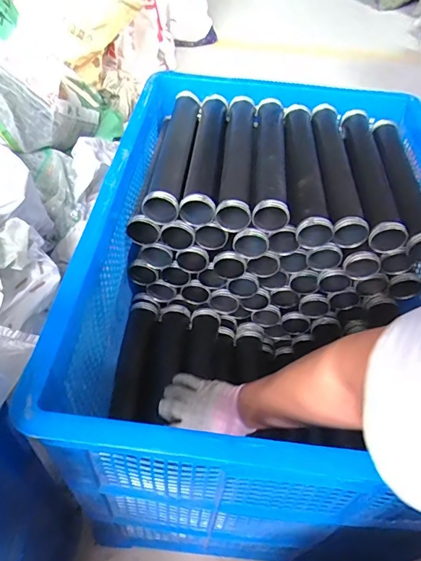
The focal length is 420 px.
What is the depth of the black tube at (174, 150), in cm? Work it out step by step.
Edges: (184, 92), (157, 222)
Real size ≈ 24.8 cm
Size in pixels = √((184 − 157)² + (222 − 92)²) = 133 px
Distance from the camera = focal length × real size ÷ size in pixels = 420 × 24.8 ÷ 133 = 78.3 cm
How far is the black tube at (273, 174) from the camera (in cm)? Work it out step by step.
Edges: (271, 101), (270, 231)
Real size ≈ 23.8 cm
Size in pixels = √((271 − 270)² + (231 − 101)²) = 130 px
Distance from the camera = focal length × real size ÷ size in pixels = 420 × 23.8 ÷ 130 = 76.9 cm
